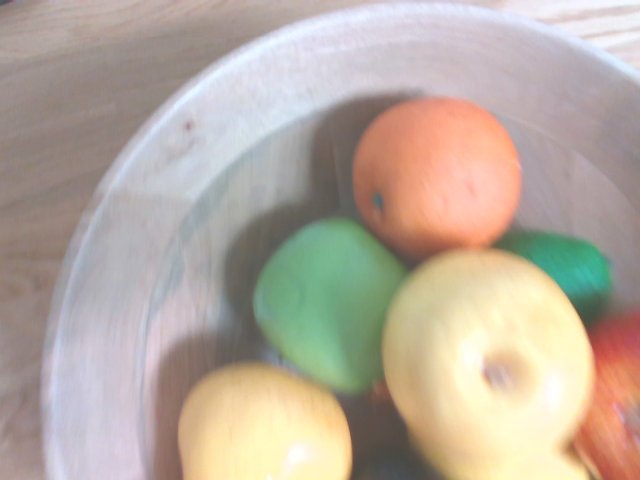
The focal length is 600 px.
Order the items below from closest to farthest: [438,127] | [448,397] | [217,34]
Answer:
[448,397] < [438,127] < [217,34]

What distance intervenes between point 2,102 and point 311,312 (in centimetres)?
26.3

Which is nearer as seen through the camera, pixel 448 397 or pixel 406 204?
pixel 448 397

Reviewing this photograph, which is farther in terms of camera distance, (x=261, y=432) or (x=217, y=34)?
(x=217, y=34)

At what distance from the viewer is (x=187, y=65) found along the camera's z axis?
0.395 meters

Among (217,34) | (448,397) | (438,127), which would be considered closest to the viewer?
(448,397)

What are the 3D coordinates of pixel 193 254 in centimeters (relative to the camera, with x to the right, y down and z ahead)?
(-6.2, 1.0, 29.5)

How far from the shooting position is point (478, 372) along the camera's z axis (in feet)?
0.690

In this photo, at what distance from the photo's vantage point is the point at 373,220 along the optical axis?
0.280 meters

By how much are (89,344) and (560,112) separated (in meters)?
0.240

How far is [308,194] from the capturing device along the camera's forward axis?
319 millimetres

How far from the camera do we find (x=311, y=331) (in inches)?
10.23

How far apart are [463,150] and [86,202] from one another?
238 millimetres

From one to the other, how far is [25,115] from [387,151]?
0.250 meters

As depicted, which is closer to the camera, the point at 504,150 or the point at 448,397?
the point at 448,397

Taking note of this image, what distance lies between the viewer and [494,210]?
262 mm

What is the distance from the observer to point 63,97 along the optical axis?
1.279ft

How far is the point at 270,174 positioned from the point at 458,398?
152mm

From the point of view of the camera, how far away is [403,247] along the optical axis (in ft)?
0.907

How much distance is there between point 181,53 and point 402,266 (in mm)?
220

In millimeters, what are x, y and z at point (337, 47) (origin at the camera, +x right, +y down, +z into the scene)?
(8, -87, 283)

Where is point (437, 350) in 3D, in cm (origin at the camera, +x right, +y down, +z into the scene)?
(4.1, 4.1, 21.5)

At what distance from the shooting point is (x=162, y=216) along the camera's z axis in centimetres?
28.1
